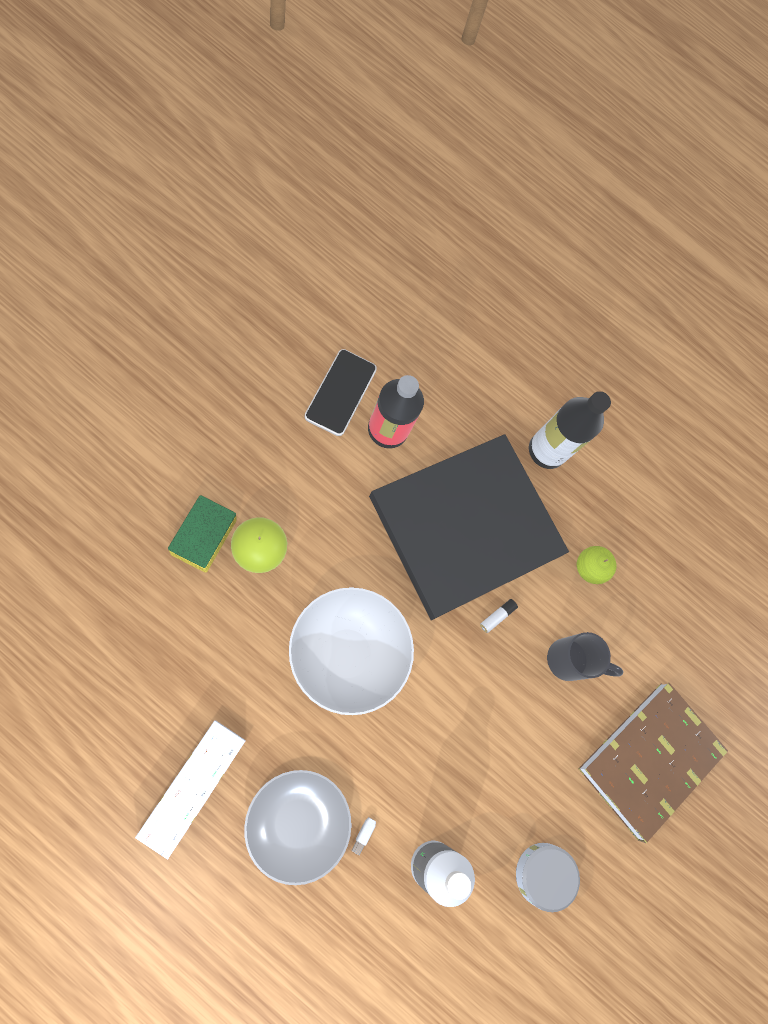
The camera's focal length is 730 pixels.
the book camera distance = 110.2 centimeters
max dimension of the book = 20.0 centimeters
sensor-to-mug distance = 115.0 centimeters
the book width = 14.0 centimeters
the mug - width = 9.2 centimeters
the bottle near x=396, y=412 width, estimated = 6.2 centimeters
